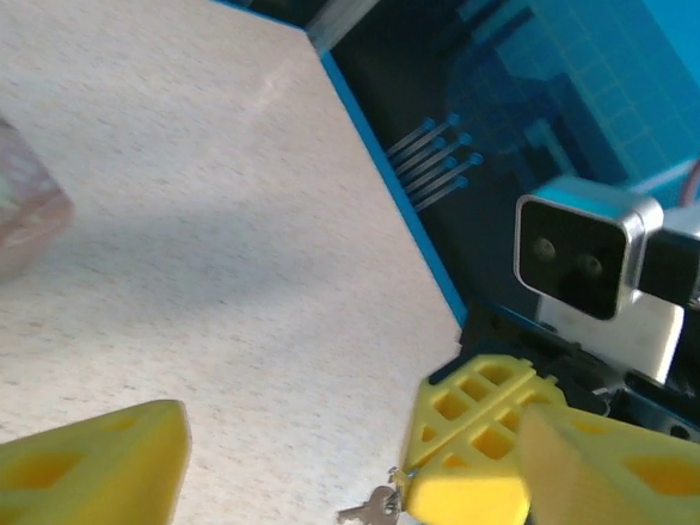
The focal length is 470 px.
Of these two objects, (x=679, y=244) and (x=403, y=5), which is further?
(x=403, y=5)

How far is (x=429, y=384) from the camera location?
0.562 ft

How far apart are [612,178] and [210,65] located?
1.811ft

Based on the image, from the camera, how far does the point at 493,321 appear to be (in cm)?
20.9

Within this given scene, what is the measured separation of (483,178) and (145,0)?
0.526 m

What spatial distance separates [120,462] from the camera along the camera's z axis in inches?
2.69

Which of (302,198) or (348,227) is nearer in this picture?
(302,198)

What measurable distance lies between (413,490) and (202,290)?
0.323 metres

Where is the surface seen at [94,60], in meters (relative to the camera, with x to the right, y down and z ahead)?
(-0.250, -0.198, 0.446)

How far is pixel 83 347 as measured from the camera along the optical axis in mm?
328

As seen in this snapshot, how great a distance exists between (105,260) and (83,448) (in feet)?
1.105

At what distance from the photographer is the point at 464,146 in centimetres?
74.5

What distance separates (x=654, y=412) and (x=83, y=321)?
0.348 m

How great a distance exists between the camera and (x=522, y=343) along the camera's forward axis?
0.196 metres

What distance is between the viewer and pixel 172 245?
419 millimetres

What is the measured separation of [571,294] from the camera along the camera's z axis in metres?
0.175

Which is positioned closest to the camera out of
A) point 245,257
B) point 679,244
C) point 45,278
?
point 679,244

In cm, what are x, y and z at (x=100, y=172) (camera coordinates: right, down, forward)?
(-21.7, -7.8, 39.8)

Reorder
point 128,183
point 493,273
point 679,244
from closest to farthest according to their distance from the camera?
point 679,244, point 128,183, point 493,273

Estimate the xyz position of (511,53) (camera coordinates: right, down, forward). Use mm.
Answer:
(239, -309, 679)

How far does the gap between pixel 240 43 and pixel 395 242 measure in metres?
0.360

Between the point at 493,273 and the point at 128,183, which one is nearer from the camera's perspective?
the point at 128,183

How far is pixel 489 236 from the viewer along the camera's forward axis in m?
0.747
